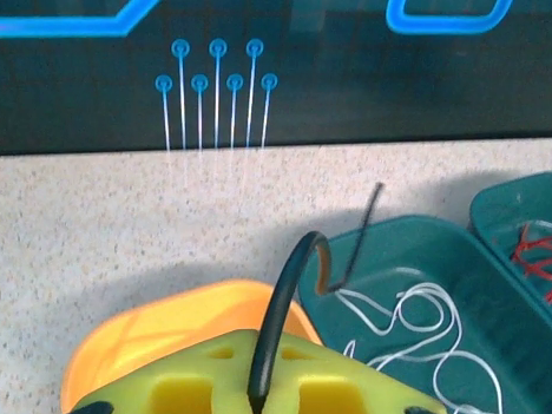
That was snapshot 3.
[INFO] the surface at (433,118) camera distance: 563 millimetres
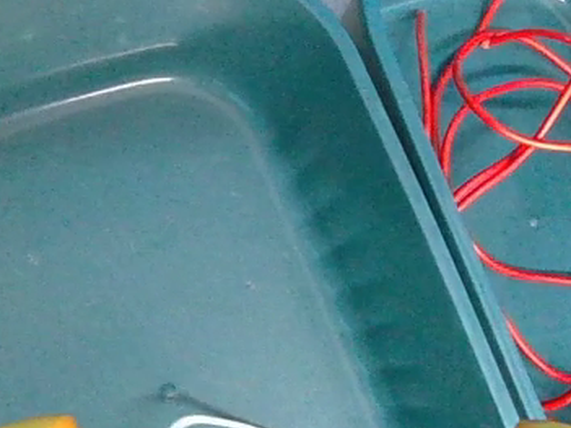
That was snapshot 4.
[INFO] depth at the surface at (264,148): 238 millimetres
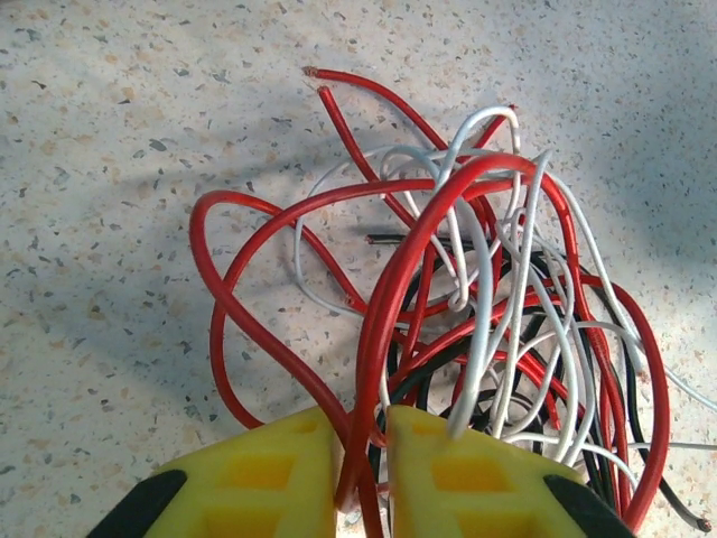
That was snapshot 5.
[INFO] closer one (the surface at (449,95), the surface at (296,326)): the surface at (296,326)
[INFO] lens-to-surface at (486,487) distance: 68 millimetres
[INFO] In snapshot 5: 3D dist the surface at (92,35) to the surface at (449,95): 124 millimetres
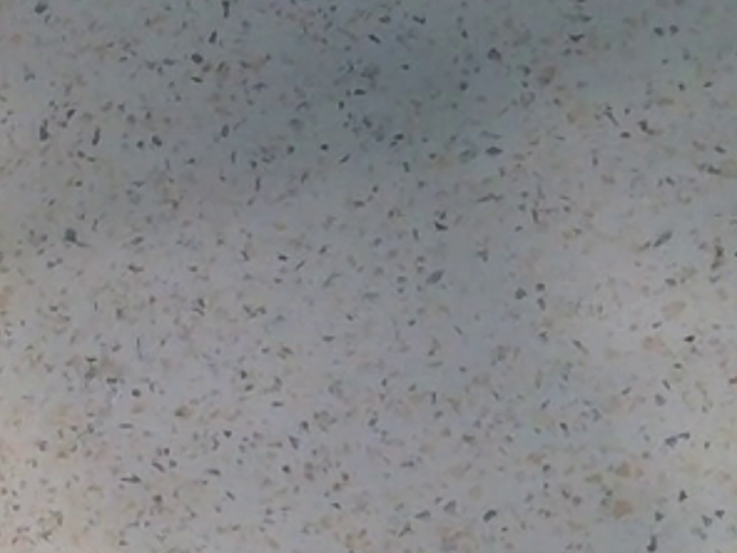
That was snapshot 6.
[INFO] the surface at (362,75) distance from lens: 257 millimetres
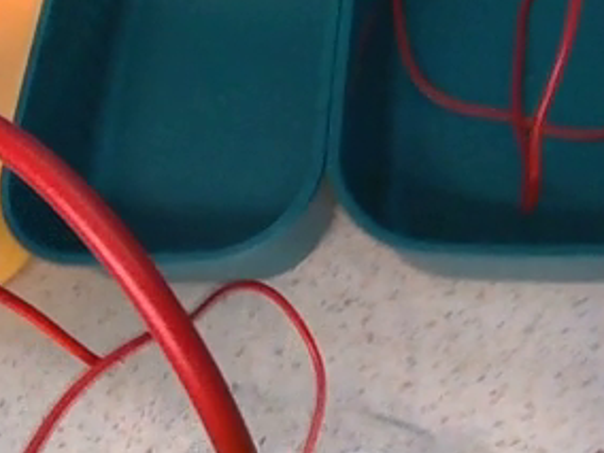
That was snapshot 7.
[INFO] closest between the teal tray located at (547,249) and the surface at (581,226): the teal tray located at (547,249)
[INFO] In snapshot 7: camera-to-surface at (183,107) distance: 464 millimetres
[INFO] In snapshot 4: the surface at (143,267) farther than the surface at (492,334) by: 34 millimetres
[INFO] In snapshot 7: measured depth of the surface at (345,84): 367 millimetres
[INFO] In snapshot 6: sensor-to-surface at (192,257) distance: 255 millimetres
